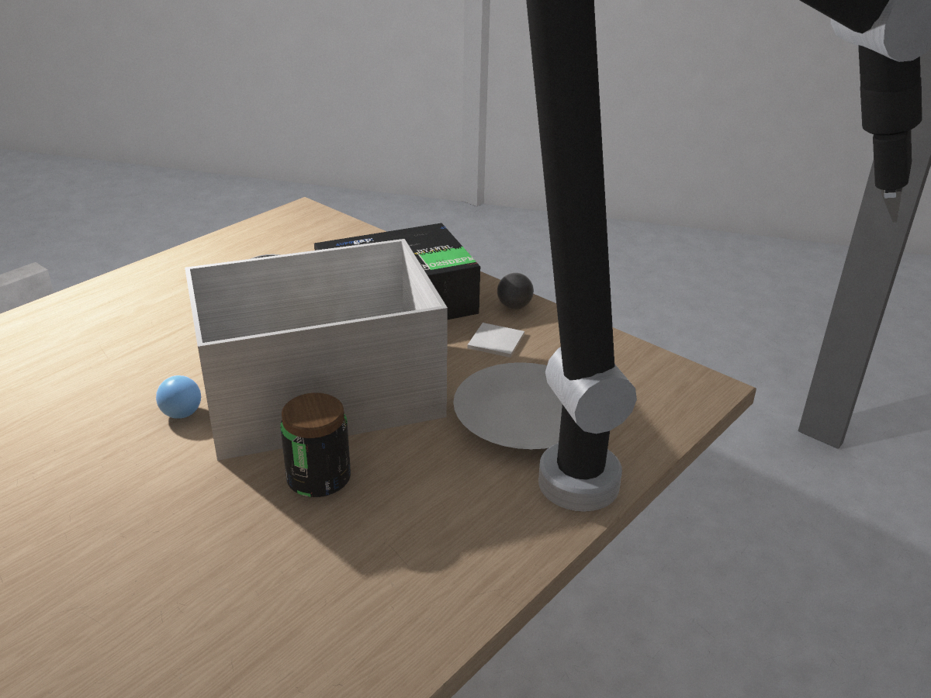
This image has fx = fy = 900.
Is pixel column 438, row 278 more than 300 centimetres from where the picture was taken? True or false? False.
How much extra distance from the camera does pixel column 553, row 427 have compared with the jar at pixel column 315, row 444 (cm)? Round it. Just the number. 16
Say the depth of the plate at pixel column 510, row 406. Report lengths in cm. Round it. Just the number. 123
